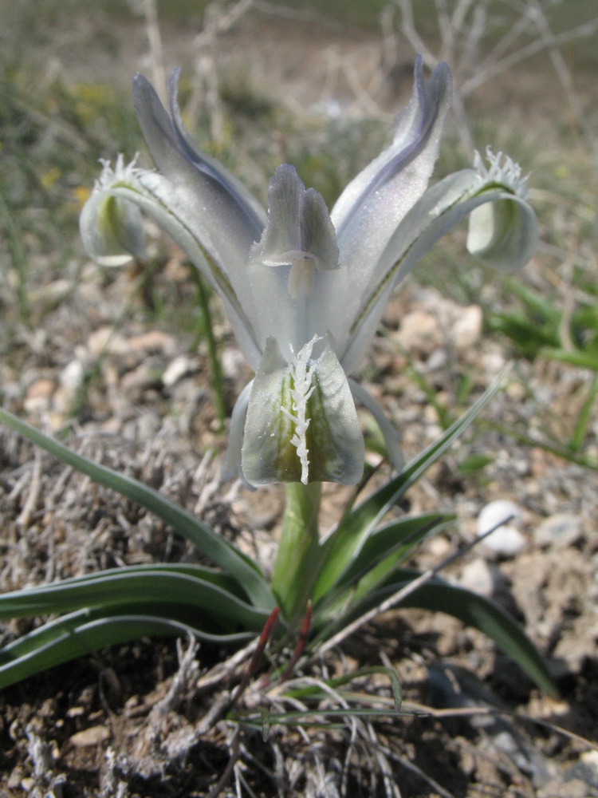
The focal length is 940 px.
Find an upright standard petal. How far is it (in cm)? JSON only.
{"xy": [388, 187], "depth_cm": 12.1}
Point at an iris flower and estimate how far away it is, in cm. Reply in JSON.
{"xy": [307, 266], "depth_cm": 11.6}
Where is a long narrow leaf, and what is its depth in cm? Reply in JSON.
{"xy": [165, 567], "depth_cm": 12.8}
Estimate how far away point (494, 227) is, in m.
0.130
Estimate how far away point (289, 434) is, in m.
0.109
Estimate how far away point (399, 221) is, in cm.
11.9
